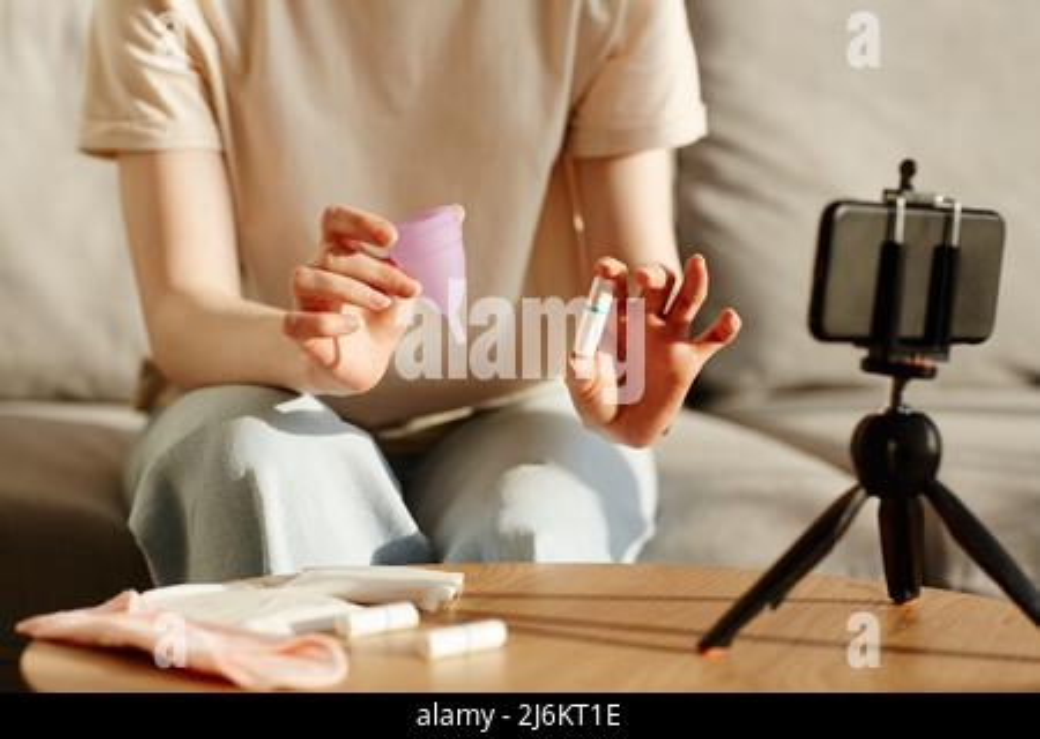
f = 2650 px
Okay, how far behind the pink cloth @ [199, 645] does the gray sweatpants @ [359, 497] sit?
It's 44 cm farther away.

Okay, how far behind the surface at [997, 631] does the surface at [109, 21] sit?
It's 59 cm farther away.

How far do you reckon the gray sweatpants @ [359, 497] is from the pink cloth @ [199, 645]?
Close to 45 cm.

